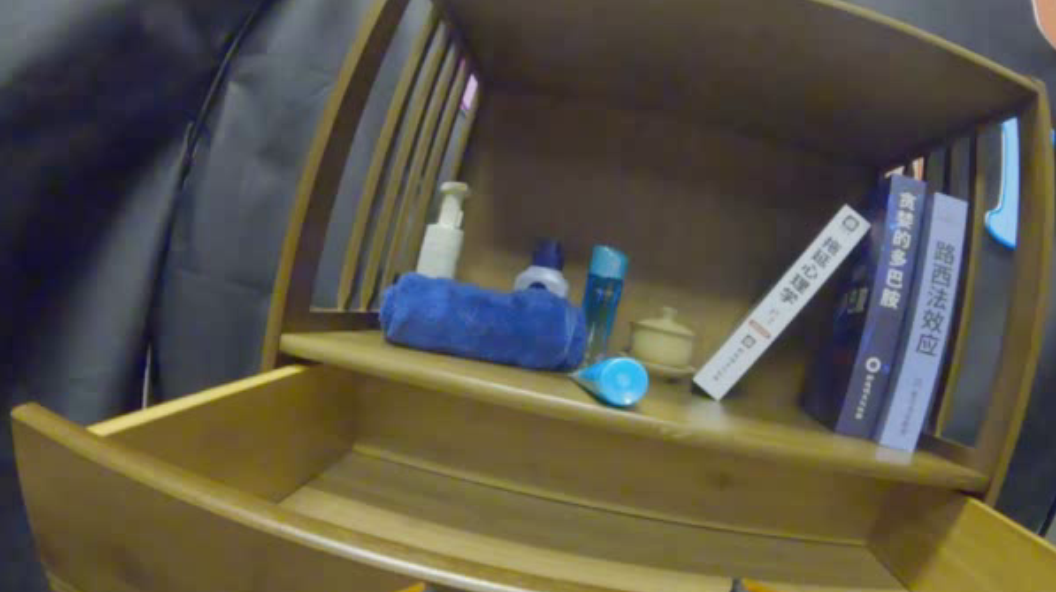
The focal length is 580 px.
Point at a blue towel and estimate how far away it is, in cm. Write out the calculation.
Location: (448, 317)
Opposite edges: (382, 311), (584, 333)
Size in pixels = √((584 - 382)² + (333 - 311)²) = 203 px
True size ≈ 16.4 cm
Depth = focal length × true size / size in pixels = 580 × 16.4 / 203 = 46.9 cm
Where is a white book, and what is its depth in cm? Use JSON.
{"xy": [811, 273], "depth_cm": 51.3}
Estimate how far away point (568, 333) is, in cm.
47.3
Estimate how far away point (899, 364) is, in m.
0.437
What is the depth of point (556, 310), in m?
0.472
